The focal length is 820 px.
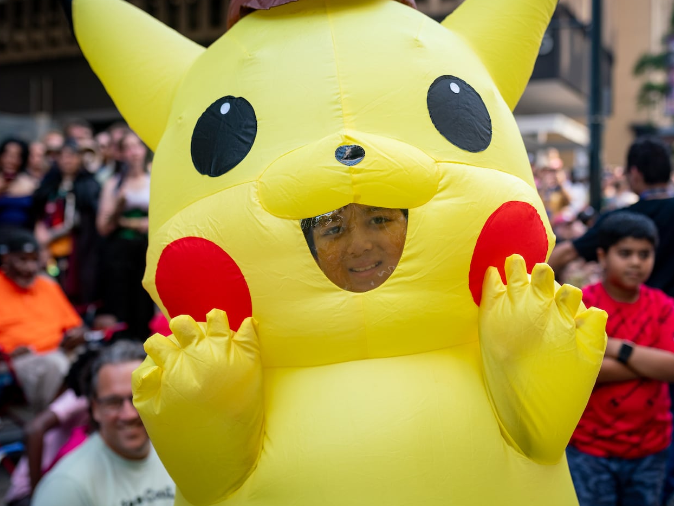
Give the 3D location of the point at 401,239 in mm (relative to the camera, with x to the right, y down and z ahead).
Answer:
(173, -37, 2214)

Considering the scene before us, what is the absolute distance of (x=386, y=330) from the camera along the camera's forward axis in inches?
85.2

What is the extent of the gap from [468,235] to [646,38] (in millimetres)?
43969

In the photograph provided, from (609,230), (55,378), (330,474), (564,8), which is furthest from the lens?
(564,8)

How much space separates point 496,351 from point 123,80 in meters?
1.54

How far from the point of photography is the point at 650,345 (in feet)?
10.6

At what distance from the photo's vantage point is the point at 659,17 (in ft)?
158

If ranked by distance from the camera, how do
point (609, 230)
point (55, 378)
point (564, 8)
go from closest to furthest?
point (609, 230)
point (55, 378)
point (564, 8)

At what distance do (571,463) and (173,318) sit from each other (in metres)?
1.82

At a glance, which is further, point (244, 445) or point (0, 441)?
point (0, 441)

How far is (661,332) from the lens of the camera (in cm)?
325

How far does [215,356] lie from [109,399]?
3.92ft

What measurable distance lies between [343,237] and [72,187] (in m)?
5.37

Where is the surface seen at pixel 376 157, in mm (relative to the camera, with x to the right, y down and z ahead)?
(103, -248, 2117)

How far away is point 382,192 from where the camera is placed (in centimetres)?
214

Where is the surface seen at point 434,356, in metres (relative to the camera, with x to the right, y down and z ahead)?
(0.27, 0.28, 2.24)

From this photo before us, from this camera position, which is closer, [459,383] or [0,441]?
[459,383]

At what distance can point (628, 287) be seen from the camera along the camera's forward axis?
327 centimetres

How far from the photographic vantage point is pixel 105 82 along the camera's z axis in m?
2.86

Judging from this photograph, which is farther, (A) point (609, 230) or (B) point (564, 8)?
(B) point (564, 8)

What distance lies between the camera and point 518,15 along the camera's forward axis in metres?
2.67

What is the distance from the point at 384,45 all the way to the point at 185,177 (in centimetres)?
69

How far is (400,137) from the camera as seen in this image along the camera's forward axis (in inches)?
88.4
